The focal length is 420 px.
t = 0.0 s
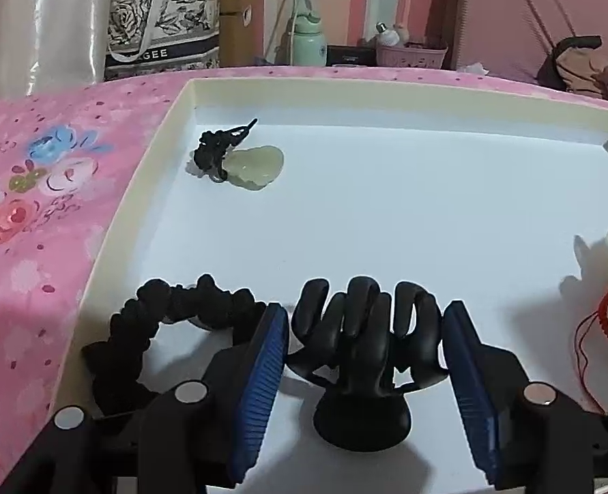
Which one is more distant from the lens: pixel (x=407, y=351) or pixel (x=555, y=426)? pixel (x=407, y=351)
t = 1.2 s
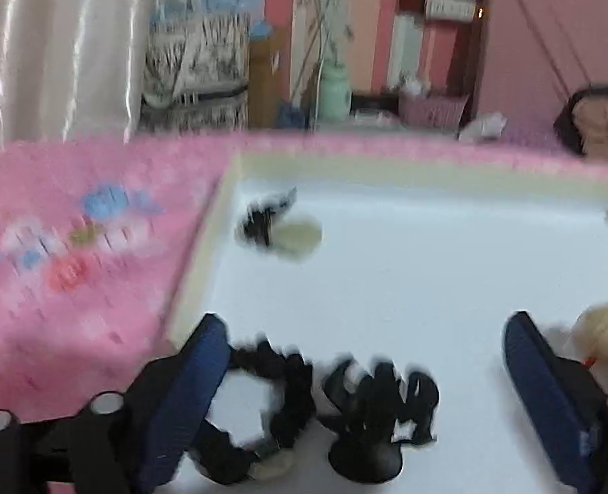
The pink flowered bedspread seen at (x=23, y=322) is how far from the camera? approximately 200 mm
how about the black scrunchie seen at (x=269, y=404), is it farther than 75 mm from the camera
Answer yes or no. yes
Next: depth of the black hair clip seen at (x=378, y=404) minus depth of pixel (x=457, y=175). approximately -143 mm
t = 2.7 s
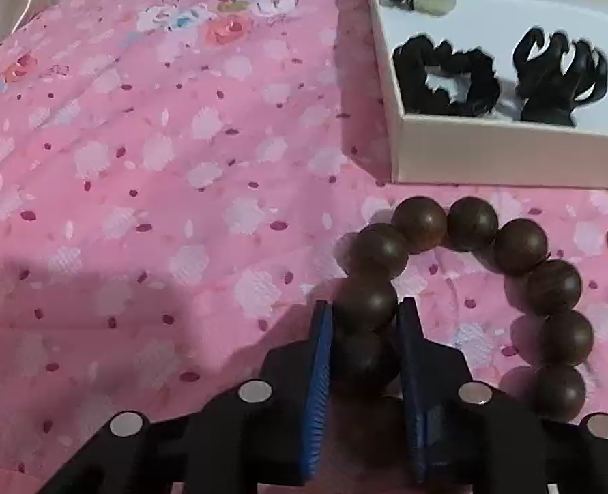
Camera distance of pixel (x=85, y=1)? approximately 314 mm
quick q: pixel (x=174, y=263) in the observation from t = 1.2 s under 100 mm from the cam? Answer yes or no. no
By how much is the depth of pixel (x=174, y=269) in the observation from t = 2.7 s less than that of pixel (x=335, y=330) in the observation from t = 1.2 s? 74 mm
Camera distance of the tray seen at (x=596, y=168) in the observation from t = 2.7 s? approximately 142 mm
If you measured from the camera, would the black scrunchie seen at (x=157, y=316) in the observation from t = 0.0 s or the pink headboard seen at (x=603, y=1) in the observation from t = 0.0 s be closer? the black scrunchie
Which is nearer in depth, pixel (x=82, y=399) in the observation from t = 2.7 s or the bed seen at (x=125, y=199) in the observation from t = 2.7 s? pixel (x=82, y=399) in the observation from t = 2.7 s
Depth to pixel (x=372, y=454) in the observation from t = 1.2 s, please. approximately 143 mm
